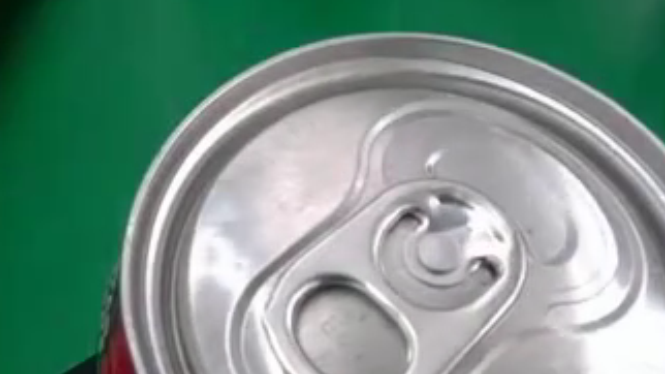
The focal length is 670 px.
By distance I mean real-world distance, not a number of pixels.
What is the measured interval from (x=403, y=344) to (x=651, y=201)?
0.108ft

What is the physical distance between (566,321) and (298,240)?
0.03 m

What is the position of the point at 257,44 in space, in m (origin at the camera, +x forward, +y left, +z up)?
(0.404, 0.045, 0.084)

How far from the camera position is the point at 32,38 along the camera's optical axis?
15.77 inches

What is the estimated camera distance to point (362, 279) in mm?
65

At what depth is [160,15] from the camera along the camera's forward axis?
0.42 m

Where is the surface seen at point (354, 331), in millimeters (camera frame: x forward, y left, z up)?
(64, -2, -14)

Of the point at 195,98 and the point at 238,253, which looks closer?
the point at 238,253

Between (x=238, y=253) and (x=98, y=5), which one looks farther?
(x=98, y=5)

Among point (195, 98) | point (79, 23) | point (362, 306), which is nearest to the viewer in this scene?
point (362, 306)

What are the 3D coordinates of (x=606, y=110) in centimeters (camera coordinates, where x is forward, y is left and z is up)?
(8.1, -3.2, 0.9)

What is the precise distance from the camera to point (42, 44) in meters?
0.40

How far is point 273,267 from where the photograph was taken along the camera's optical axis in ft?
0.22

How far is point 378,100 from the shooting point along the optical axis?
7.9 centimetres

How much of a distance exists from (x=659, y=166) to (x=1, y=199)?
1.023ft

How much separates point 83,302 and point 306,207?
0.791ft

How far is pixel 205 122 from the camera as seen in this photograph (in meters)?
0.08

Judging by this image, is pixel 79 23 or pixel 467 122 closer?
pixel 467 122

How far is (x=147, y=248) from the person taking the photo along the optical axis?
2.64 inches

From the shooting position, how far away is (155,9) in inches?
16.73

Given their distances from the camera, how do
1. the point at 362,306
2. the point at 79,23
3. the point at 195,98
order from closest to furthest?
the point at 362,306, the point at 195,98, the point at 79,23

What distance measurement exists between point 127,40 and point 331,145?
0.36 metres
